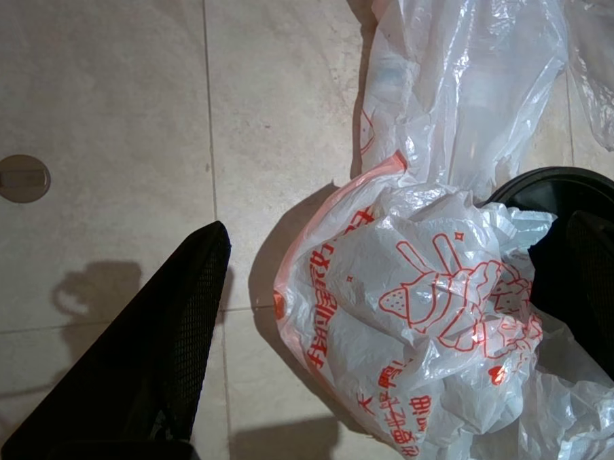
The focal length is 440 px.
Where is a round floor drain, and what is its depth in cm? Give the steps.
Location: (22, 178)
Edges: (17, 202), (25, 154)
Span in the image = sqrt((25 - 17)^2 + (202 - 154)^2) = 49 px
Actual span ≈ 5.9 cm
Depth = focal length * actual span / span in the image = 440 * 5.9 / 49 = 53.0 cm
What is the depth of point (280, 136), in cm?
62.7
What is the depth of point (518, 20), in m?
0.591
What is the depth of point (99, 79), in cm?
55.8
